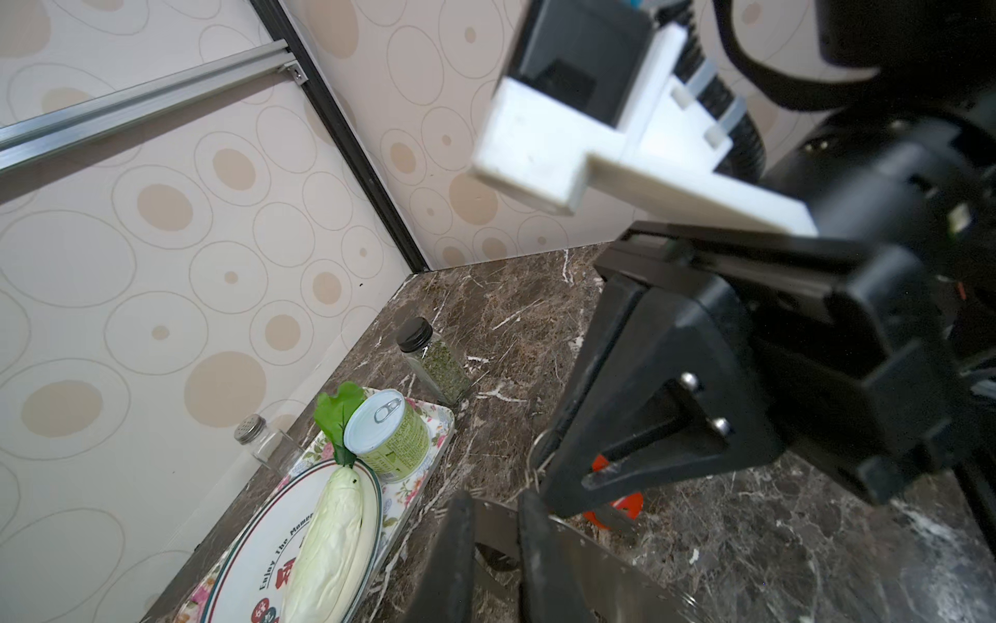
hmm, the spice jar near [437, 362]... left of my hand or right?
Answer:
left
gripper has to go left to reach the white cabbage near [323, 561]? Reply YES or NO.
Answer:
YES
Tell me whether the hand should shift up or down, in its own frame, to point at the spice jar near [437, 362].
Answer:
down
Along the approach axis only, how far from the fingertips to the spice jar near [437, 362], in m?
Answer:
0.278 m
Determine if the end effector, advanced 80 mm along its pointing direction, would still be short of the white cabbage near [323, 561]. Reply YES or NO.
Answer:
YES
